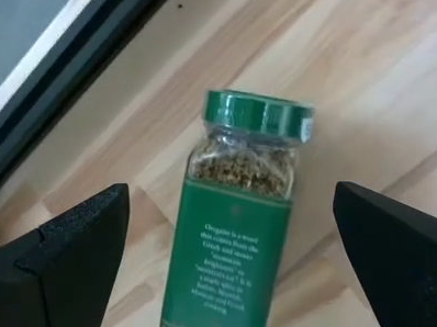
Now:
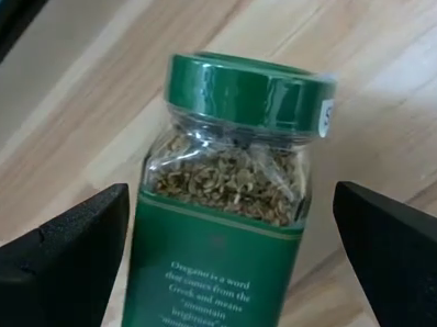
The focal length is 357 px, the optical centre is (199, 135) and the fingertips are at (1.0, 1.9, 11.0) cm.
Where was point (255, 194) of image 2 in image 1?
[261, 180]
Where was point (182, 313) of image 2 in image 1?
[211, 262]
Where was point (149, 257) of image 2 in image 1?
[190, 222]
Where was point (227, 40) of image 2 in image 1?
[243, 82]
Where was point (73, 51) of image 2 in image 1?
[134, 89]
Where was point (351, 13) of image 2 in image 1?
[328, 65]
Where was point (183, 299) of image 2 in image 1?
[212, 252]
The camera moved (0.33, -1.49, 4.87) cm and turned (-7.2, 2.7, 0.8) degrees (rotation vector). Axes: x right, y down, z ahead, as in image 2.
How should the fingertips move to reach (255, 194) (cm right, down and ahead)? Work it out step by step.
In image 1: (261, 180)
Lens distortion: small
Corrected for the turn = (261, 180) rotated by (7.2, -2.7, -0.8) degrees = (244, 134)
Disparity in y = 134 - 194 = -60 px
Pixels from centre = 134 - 135 = -1 px
Depth = (focal length × move down - pixels from centre × move ahead) / disparity = (357 × (-1.49) - (-1) × 4.87) / (-60) = (-531.93 - (-4.87)) / (-60) = -527.06 / (-60) = 8.8 cm
Right of the camera = (x - centre x) × depth / focal length = (255 - 199) × 8.8 / 357 = 1.4 cm
Down from the camera = (y - centre y) × depth / focal length = (194 - 135) × 8.8 / 357 = 1.5 cm
Offset = (right, down, depth) - fingertips = (1.4, 1.5, 8.8) - (1.0, 1.9, 11.0) = (0.4, -0.4, -2.2) cm
Is that point where the fingertips would close? maybe
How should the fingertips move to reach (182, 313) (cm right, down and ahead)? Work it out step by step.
In image 1: (211, 262)
Lens distortion: small
Corrected for the turn = (211, 262) rotated by (7.2, -2.7, -0.8) degrees = (195, 213)
Disparity in y = 213 - 313 = -100 px
Pixels from centre = 213 - 135 = 78 px
Depth = (focal length × move down - pixels from centre × move ahead) / disparity = (357 × (-1.49) - 78 × 4.87) / (-100) = (-531.93 - 379.86) / (-100) = -911.79 / (-100) = 9.1 cm
Right of the camera = (x - centre x) × depth / focal length = (182 - 199) × 9.1 / 357 = -0.4 cm
Down from the camera = (y - centre y) × depth / focal length = (313 - 135) × 9.1 / 357 = 4.5 cm
Offset = (right, down, depth) - fingertips = (-0.4, 4.5, 9.1) - (1.0, 1.9, 11.0) = (-1.4, 2.6, -1.9) cm
Is that point where the fingertips would close? no
